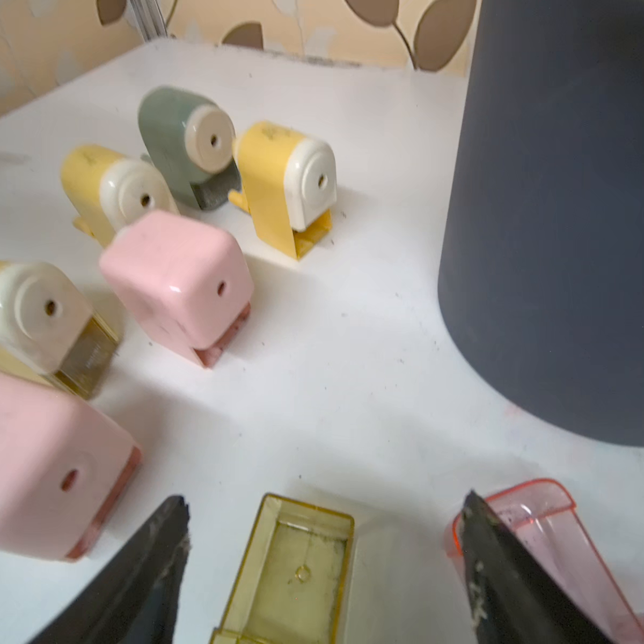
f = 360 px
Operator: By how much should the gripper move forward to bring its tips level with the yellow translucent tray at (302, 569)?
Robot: 41 mm in the pointing direction.
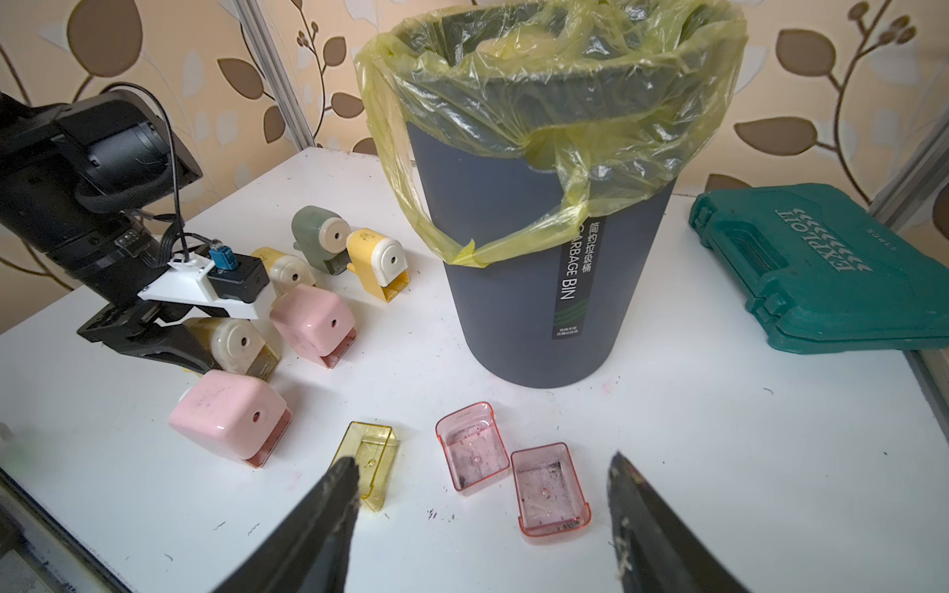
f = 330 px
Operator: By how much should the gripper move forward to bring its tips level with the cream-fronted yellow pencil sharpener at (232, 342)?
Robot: 218 mm in the pointing direction.
